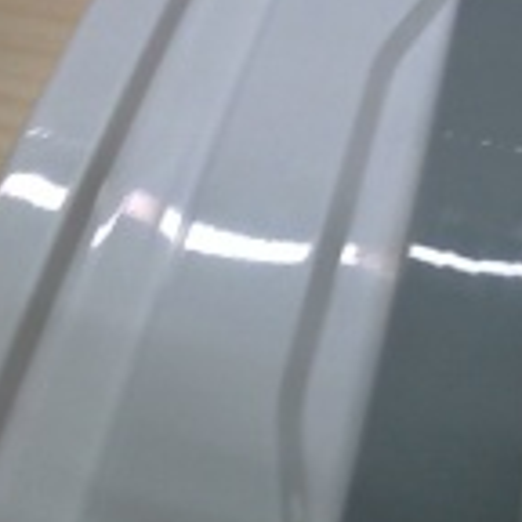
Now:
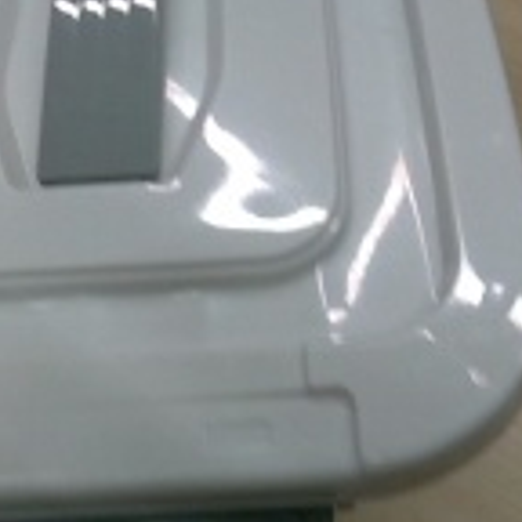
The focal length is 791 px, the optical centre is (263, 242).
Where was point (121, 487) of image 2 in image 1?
out of view
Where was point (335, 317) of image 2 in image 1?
out of view
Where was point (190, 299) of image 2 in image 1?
out of view
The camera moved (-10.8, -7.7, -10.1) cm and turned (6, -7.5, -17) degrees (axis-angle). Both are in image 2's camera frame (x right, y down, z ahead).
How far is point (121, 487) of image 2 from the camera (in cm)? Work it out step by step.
Same point in image 1: out of view, so can't triangulate
Estimated depth ≈ 13.0 cm
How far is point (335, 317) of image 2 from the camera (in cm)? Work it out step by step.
Same point in image 1: out of view, so can't triangulate
Estimated depth ≈ 14.4 cm
